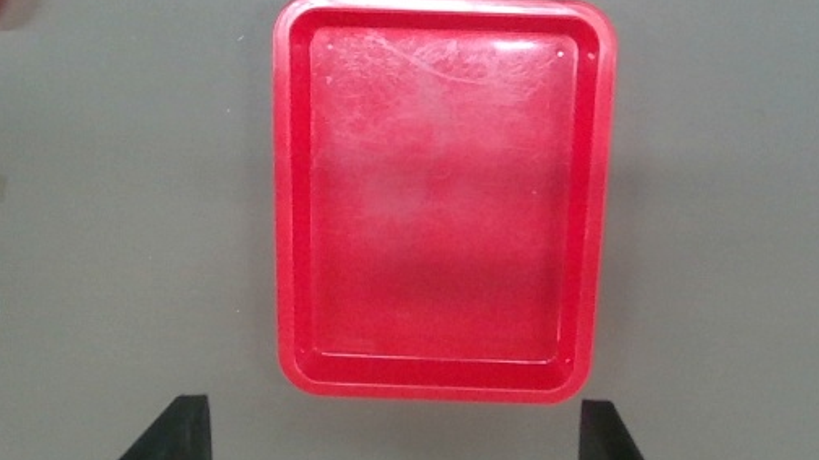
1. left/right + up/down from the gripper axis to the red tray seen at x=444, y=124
Go 16 mm to the right and 68 mm up.
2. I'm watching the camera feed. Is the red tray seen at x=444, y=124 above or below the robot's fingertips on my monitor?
The red tray seen at x=444, y=124 appears above the robot's fingertips in the picture.
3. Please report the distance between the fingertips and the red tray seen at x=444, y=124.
373 mm from the fingertips.
